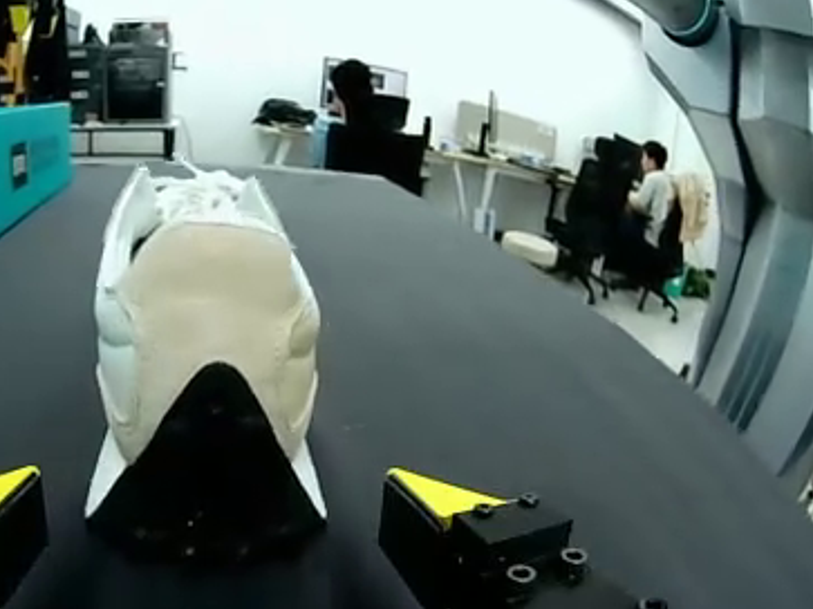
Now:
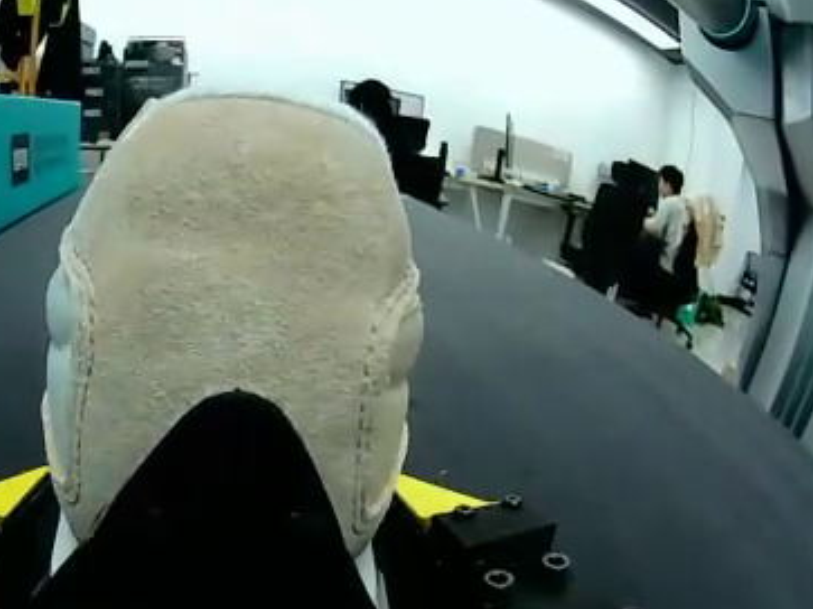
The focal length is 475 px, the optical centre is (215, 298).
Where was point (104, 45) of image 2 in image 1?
[89, 29]
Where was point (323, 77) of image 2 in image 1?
[307, 57]
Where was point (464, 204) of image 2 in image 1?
[448, 179]
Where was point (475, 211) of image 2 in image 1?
[459, 185]
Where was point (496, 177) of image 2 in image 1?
[479, 152]
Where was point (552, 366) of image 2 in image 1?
[476, 345]
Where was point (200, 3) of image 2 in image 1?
out of view
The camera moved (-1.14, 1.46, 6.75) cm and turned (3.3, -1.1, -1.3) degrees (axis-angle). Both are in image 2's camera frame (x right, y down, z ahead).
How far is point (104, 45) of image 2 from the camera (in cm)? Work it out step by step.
In image 1: (89, 29)
Lens distortion: too large to triangulate
Estimated depth ≈ 246.0 cm
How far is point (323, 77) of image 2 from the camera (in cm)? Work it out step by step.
In image 1: (307, 57)
Lens distortion: too large to triangulate
Estimated depth ≈ 285.2 cm
